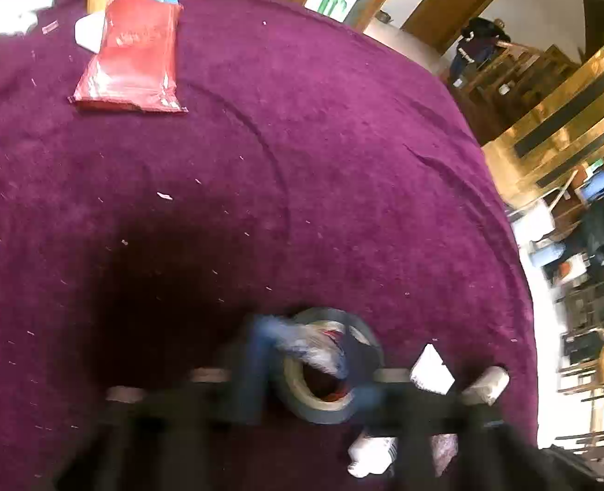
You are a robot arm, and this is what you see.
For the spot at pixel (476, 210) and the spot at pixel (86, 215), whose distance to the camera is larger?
the spot at pixel (476, 210)
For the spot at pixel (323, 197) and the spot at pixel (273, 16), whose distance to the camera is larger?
the spot at pixel (273, 16)
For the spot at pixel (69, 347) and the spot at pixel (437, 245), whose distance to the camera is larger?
the spot at pixel (437, 245)
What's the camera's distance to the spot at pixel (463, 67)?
216 cm
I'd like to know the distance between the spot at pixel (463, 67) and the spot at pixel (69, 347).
330 cm
